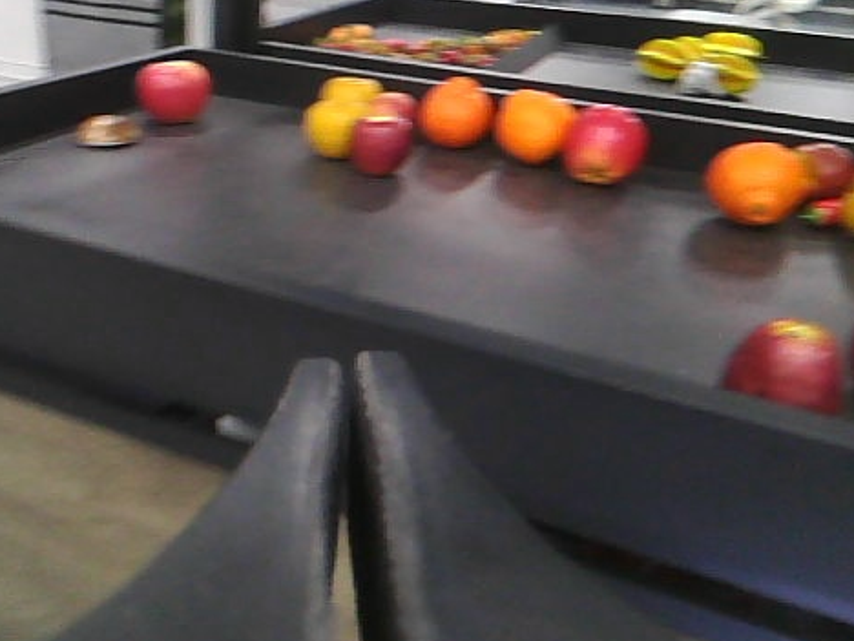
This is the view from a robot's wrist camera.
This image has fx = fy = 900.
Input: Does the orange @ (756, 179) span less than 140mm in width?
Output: yes
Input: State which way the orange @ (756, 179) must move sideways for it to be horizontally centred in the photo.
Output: left
